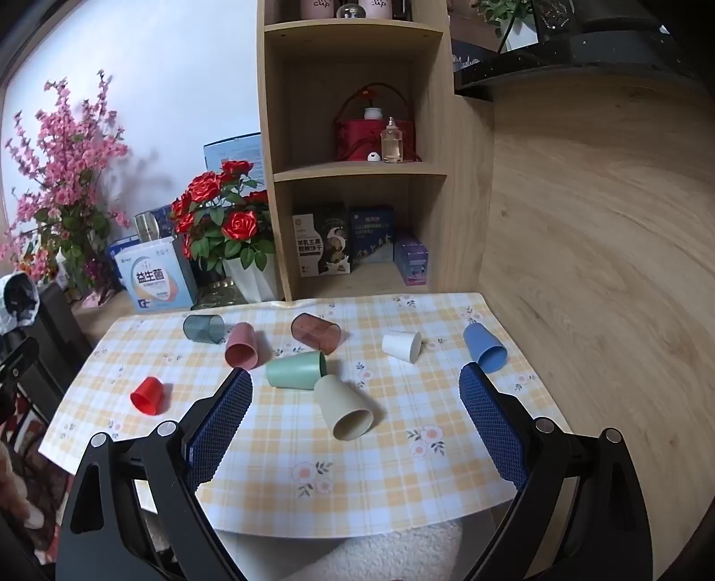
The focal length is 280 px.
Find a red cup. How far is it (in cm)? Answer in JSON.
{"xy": [147, 396], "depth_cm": 40.8}
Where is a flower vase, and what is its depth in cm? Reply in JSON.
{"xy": [259, 287], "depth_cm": 72.5}
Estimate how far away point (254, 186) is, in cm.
62.0
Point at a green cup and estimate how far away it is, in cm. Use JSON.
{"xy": [296, 372], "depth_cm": 47.2}
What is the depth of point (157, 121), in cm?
70.0
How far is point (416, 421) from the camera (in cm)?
43.2
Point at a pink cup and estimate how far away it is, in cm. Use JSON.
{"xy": [241, 331], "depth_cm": 56.2}
